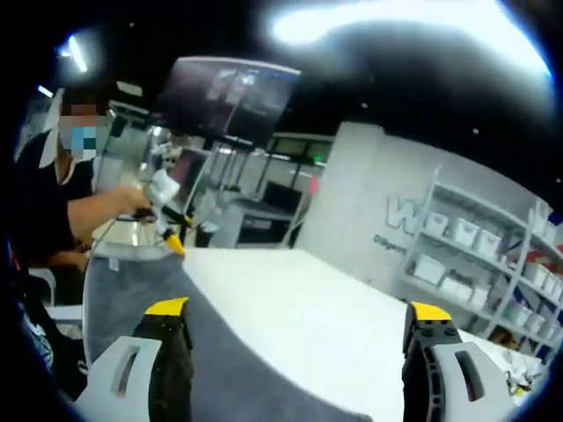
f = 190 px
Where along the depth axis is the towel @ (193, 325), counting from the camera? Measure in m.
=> 0.32 m
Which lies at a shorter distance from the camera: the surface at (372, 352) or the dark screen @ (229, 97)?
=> the surface at (372, 352)
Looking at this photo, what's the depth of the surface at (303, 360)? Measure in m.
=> 0.33 m
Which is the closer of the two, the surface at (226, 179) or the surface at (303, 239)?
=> the surface at (303, 239)
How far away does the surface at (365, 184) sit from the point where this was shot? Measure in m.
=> 2.63 m
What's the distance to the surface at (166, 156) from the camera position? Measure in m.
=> 3.47 m
